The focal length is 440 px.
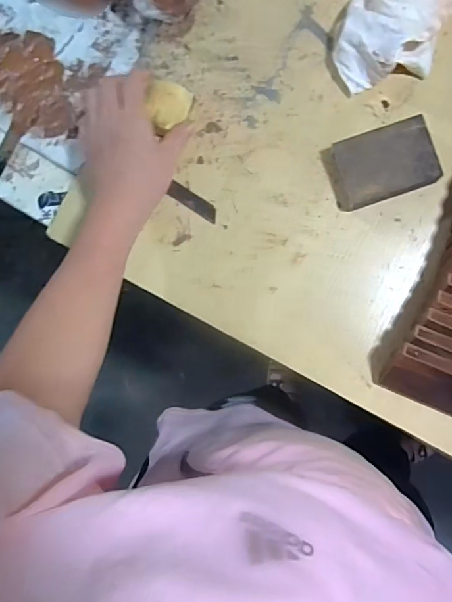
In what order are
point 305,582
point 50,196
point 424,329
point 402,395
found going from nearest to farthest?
point 305,582 < point 424,329 < point 402,395 < point 50,196

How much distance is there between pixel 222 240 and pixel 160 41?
0.767 ft

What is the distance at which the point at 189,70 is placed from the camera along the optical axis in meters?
0.507

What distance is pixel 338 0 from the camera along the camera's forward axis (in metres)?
0.487

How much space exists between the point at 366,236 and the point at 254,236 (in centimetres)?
12.2

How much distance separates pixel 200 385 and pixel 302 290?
0.973 m

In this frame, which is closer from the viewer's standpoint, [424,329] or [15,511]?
[15,511]

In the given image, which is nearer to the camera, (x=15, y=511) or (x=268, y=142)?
(x=15, y=511)

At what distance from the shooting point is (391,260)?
0.460 m

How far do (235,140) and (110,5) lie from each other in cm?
21.8

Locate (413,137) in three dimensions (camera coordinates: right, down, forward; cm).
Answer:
(19.9, -16.8, 44.0)

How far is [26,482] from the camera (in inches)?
9.98

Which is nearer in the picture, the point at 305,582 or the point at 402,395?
the point at 305,582

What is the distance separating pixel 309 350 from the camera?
47.6 centimetres

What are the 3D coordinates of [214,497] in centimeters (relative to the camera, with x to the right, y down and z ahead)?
(-0.3, 11.7, 26.1)

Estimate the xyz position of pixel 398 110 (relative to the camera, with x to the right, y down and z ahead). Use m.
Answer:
(0.195, -0.208, 0.470)

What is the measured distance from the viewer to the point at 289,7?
1.623ft

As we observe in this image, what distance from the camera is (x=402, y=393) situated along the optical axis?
1.486 ft

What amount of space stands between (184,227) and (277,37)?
0.233 metres

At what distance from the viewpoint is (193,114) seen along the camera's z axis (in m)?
0.501

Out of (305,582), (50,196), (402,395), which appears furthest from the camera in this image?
(50,196)

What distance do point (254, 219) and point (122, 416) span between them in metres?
1.076

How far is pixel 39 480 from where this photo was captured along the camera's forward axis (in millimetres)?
260
